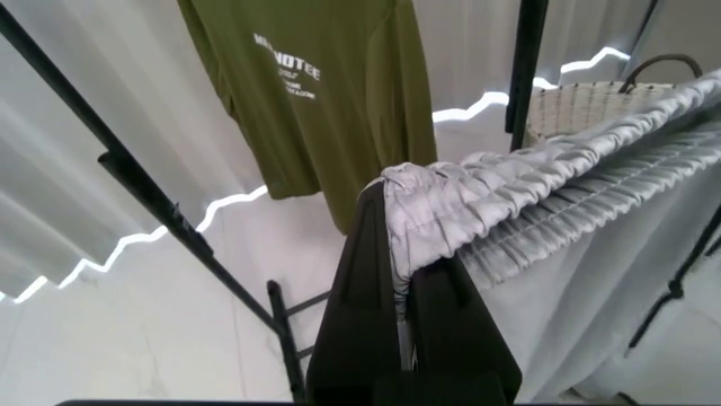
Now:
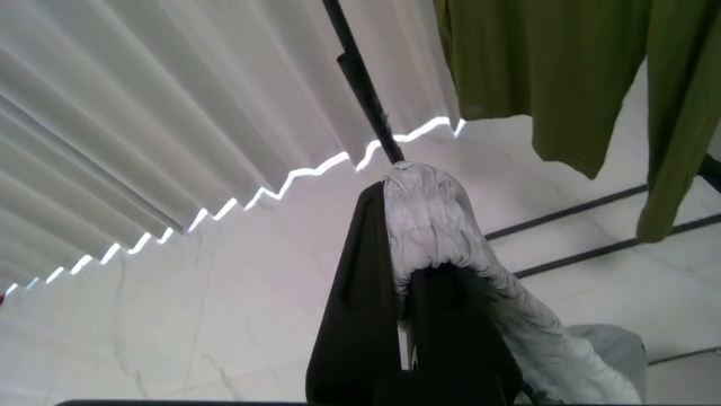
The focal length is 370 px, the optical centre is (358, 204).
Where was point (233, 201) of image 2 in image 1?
[42, 279]
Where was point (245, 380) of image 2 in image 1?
out of view
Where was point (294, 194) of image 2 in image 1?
[123, 265]
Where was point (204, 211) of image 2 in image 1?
[2, 294]
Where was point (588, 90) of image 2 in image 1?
[356, 182]
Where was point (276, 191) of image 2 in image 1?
[101, 263]
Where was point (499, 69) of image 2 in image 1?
[290, 156]
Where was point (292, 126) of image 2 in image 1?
[115, 192]
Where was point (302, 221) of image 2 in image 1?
[131, 296]
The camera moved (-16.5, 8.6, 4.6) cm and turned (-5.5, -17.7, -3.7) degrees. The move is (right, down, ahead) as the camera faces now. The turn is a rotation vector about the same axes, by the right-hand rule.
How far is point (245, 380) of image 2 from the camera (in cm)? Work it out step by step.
Same point in image 1: out of view, so can't triangulate
Estimated depth ≈ 112.3 cm
